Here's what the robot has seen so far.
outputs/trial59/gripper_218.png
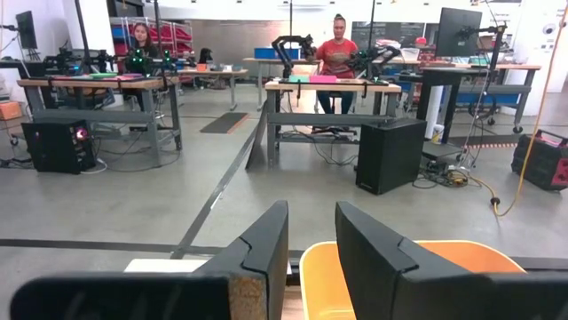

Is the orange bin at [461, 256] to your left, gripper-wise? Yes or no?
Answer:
no
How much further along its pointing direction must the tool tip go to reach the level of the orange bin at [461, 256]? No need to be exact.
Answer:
about 148 millimeters
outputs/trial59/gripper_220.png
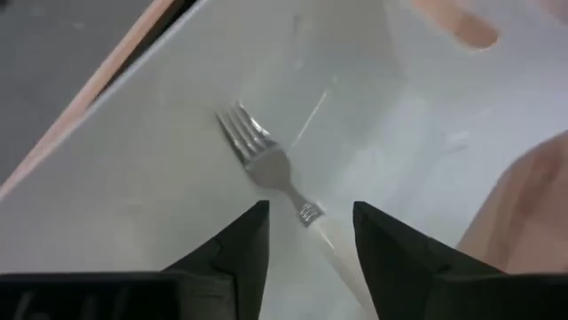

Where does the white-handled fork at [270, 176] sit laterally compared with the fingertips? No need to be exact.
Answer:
left 20 millimeters
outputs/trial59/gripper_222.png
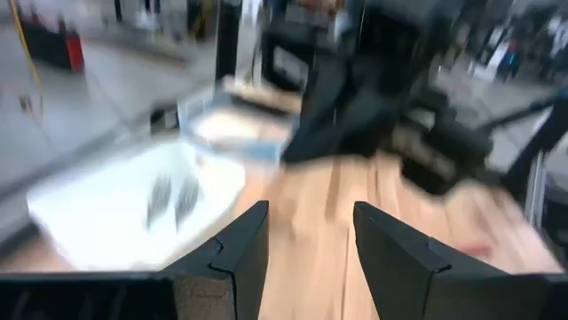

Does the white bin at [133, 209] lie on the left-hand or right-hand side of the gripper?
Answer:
left
